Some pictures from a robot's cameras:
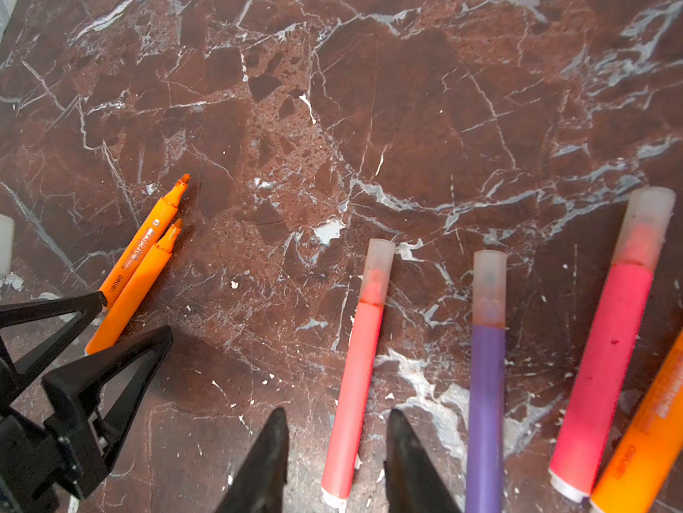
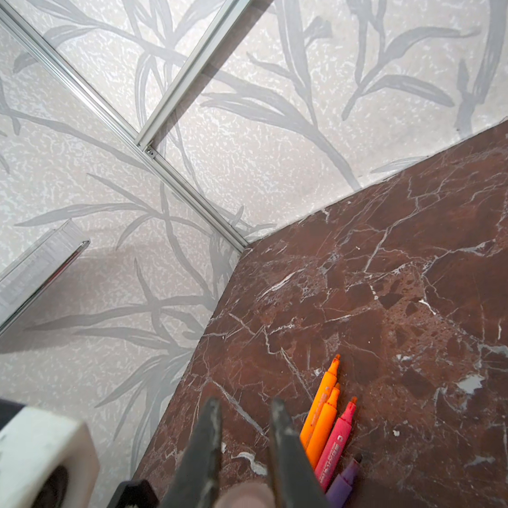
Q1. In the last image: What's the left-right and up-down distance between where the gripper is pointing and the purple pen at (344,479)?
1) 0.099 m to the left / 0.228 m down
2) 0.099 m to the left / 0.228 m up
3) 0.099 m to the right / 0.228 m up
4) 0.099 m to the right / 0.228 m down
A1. 4) 0.099 m to the right / 0.228 m down

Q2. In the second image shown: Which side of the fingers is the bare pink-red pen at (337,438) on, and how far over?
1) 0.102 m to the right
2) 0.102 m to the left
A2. 1) 0.102 m to the right

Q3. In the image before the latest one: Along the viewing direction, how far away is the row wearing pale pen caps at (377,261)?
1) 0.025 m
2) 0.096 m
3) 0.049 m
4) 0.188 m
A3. 4) 0.188 m

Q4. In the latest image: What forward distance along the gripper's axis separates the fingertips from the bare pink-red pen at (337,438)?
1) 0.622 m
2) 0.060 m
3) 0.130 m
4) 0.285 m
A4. 3) 0.130 m

